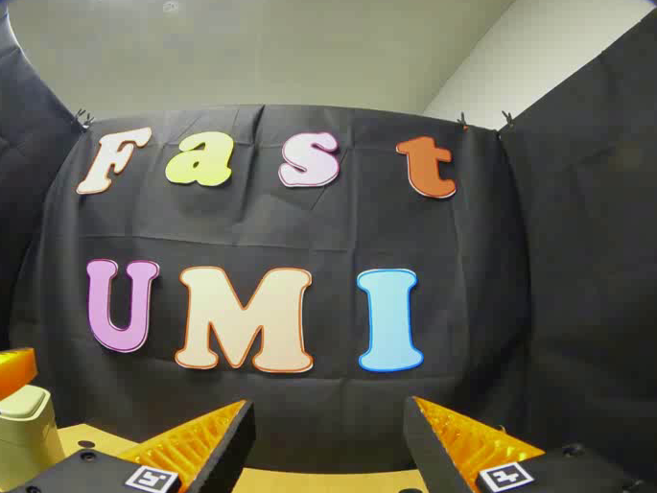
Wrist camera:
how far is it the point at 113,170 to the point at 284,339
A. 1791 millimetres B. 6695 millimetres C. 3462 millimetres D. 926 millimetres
D
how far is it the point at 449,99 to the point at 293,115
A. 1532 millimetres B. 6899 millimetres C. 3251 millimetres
A
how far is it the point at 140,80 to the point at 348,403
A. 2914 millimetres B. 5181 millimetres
A
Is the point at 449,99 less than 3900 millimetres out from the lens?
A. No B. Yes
B
